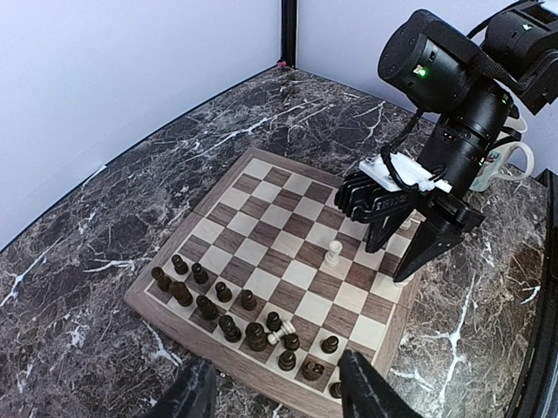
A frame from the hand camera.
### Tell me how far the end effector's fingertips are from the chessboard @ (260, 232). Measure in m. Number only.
0.265

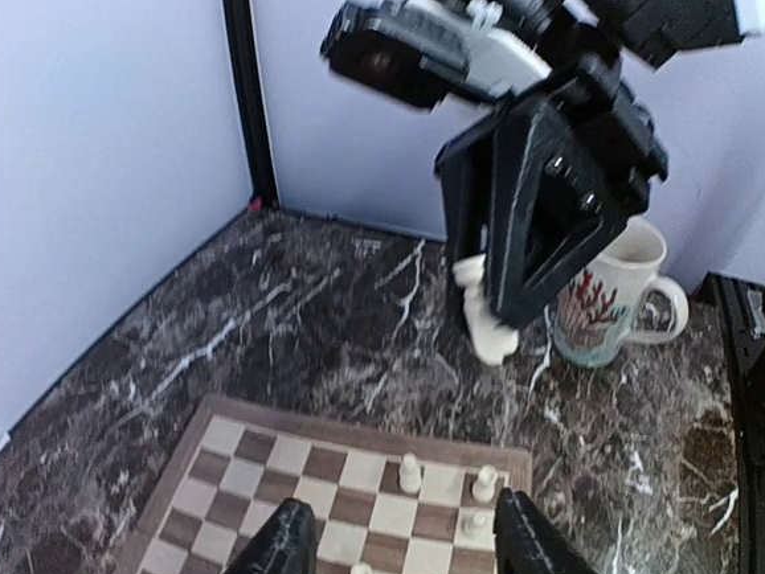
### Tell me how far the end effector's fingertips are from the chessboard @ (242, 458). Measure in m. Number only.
0.288

